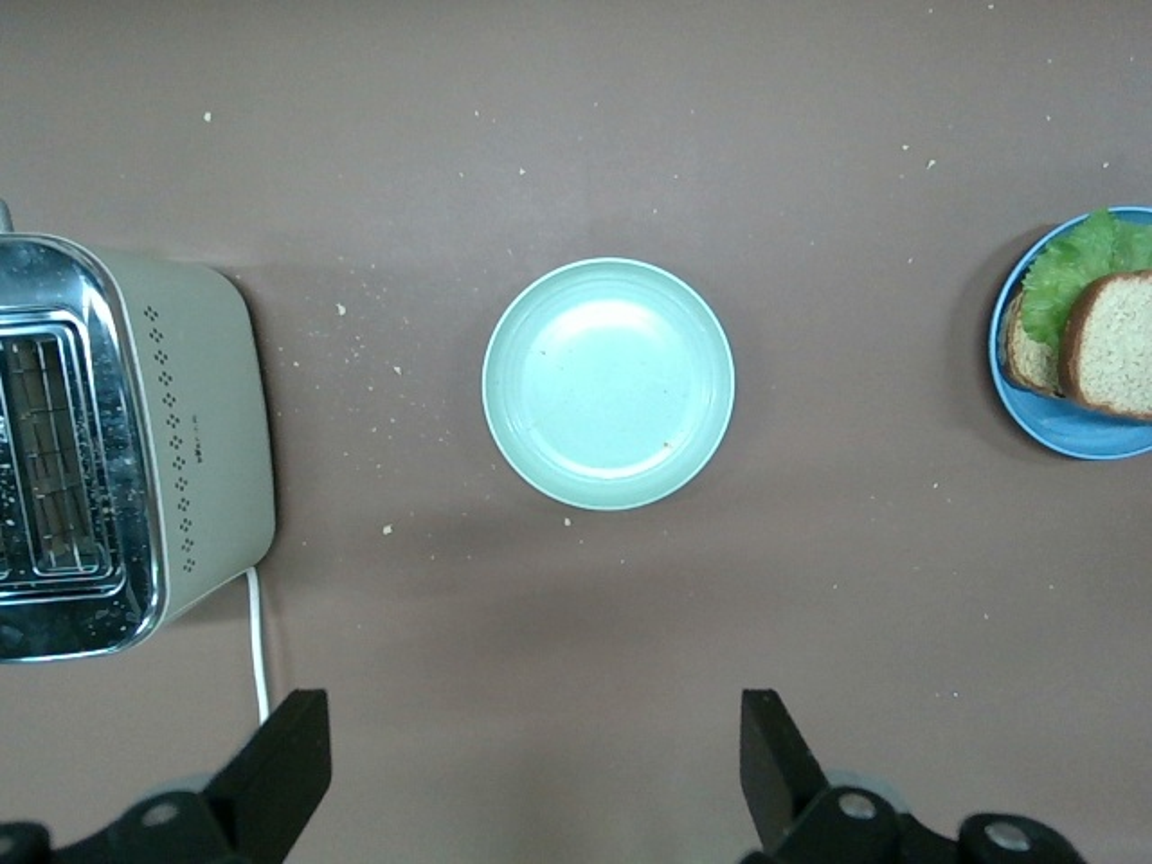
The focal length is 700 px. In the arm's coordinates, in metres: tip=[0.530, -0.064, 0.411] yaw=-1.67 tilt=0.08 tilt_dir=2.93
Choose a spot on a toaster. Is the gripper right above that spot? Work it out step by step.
Toaster: pixel (137, 503)
Going straight down, the gripper lands at: (574, 431)
Gap right in the picture ≈ -0.248 m
Gap up in the picture ≈ -0.010 m
Picture right, in the arm's axes = (cos(yaw), sin(yaw)) = (cos(-1.67), sin(-1.67)) = (-0.099, -0.995)
Picture up, in the arm's axes = (-sin(yaw), cos(yaw)) = (0.995, -0.099)
Move = gap right × picture right + gap up × picture up = -0.248 × (-0.099, -0.995) + (-0.010) × (0.995, -0.099) = (0.015, 0.248) m
New position = tip + move = (0.530, -0.064) + (0.015, 0.248) = (0.545, 0.184) m
Distance to move = √(0.015² + 0.248²) = 0.248 m
Lined up (within 0.02 m)? 0.248 ≥ 0.02, so no
